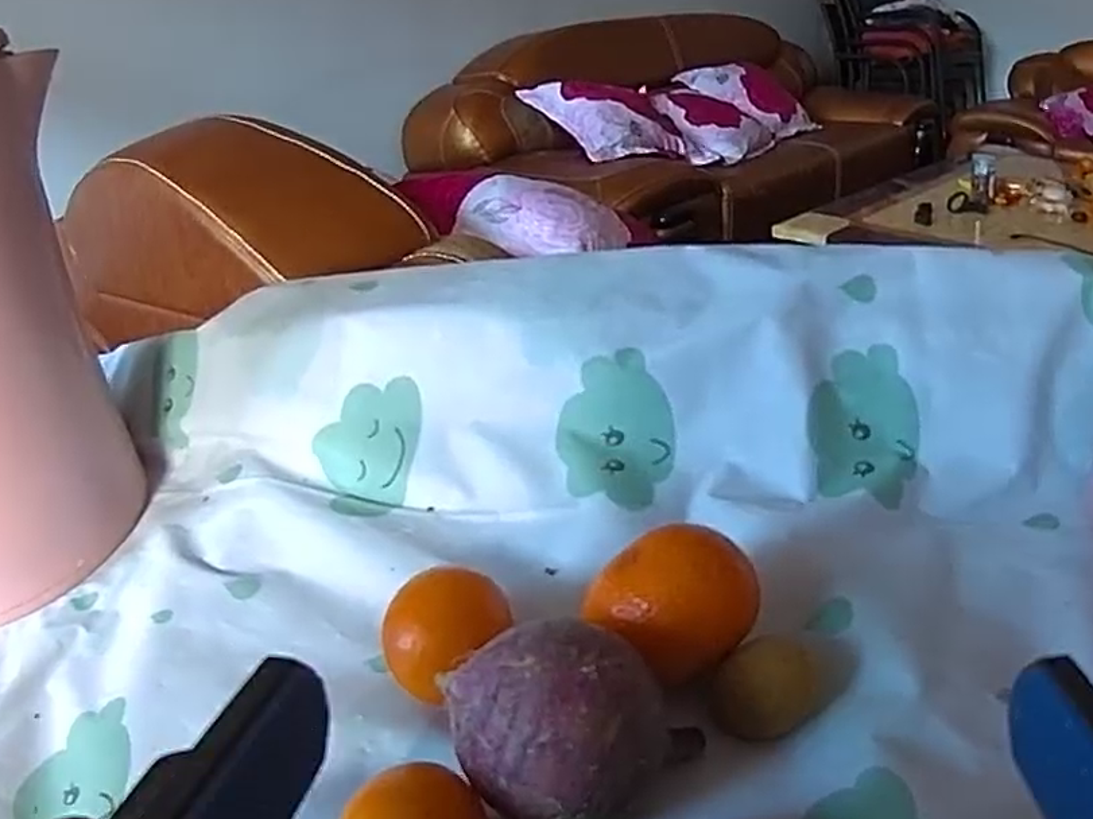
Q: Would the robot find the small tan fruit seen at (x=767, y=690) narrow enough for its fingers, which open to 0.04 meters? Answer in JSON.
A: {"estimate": true}
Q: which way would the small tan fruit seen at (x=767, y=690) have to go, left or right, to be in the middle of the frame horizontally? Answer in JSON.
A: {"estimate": "left"}
